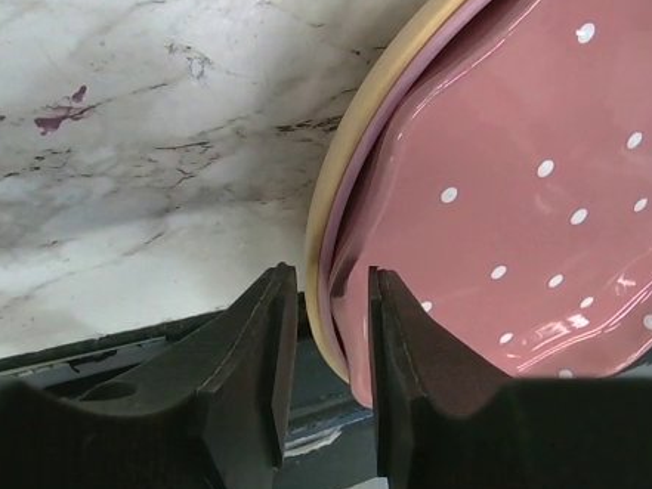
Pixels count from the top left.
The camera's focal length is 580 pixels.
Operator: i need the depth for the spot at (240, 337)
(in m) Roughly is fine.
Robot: 0.10 metres
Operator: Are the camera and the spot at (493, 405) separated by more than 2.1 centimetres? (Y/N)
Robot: Y
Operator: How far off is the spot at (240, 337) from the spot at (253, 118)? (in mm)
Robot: 79 millimetres
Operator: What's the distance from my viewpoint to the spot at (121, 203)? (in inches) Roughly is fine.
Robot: 6 inches
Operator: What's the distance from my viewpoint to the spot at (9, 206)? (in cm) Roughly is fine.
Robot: 15 centimetres
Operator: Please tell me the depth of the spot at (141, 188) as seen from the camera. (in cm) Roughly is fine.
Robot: 16 centimetres
